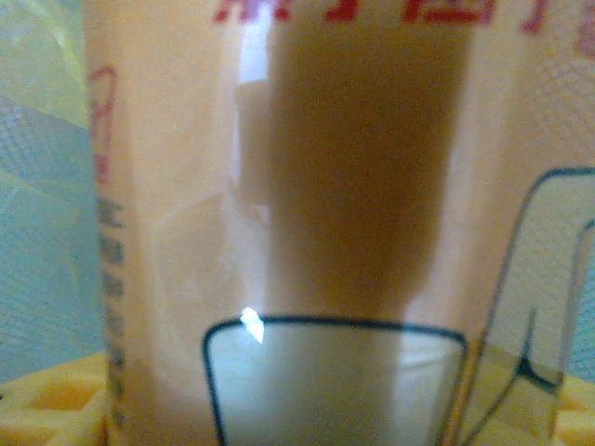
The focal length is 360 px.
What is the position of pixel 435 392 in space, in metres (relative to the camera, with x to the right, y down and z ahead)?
(0.021, 0.027, 0.056)

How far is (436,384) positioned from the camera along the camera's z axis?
0.056 metres

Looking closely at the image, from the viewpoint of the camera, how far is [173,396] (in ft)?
0.182

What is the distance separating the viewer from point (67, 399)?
6.4 cm

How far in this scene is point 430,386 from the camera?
5.6 centimetres

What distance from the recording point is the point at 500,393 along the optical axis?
0.063 meters

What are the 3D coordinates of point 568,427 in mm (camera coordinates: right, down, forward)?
(41, 32, 55)

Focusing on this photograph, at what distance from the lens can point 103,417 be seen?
0.188 feet

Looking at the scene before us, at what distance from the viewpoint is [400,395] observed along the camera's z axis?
0.054 metres

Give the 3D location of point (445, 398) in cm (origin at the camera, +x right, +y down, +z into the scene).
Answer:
(2.3, 2.8, 5.7)

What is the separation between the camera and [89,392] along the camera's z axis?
0.063 metres

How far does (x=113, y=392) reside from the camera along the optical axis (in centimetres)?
6.4
